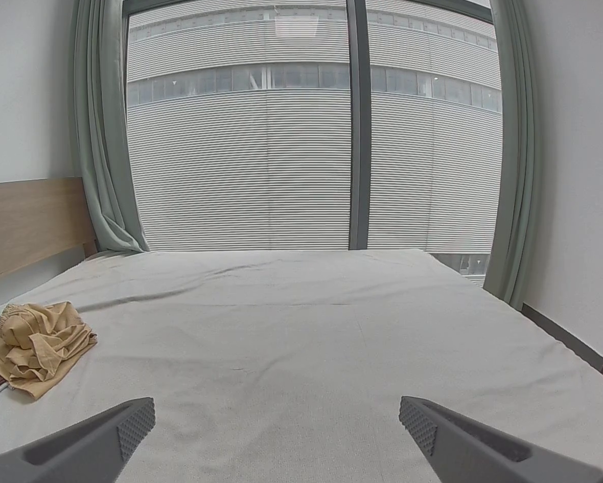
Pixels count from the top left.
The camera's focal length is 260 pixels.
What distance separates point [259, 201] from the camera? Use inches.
About 59.5 inches.
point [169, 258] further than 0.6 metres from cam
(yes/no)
Yes.
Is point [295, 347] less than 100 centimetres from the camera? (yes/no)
Yes.
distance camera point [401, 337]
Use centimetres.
About 61.5 centimetres.
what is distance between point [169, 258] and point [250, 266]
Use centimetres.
About 46.9 centimetres.
